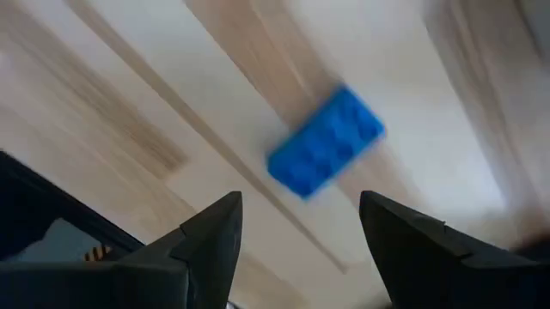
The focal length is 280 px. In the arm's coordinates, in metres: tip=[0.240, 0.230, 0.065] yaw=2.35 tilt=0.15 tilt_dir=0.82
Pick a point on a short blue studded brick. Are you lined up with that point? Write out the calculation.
Short blue studded brick: at (325, 151)
Going straight down, the gripper lands at: (295, 132)
Gap right in the picture ≈ 0.017 m
Gap up in the picture ≈ -0.008 m
Picture right, in the arm's axes = (cos(yaw), sin(yaw)) = (cos(2.35), sin(2.35)) = (-0.703, 0.711)
Picture up, in the arm's axes = (-sin(yaw), cos(yaw)) = (-0.711, -0.703)
Move = gap right × picture right + gap up × picture up = 0.017 × (-0.703, 0.711) + (-0.008) × (-0.711, -0.703) = (-0.006, 0.018) m
Goal = tip + move = (0.240, 0.230) + (-0.006, 0.018) = (0.234, 0.248) m
Length of the move = √((-0.006)² + 0.018²) = 0.019 m
Lined up (within 0.02 m)? 0.019 < 0.02, so yes
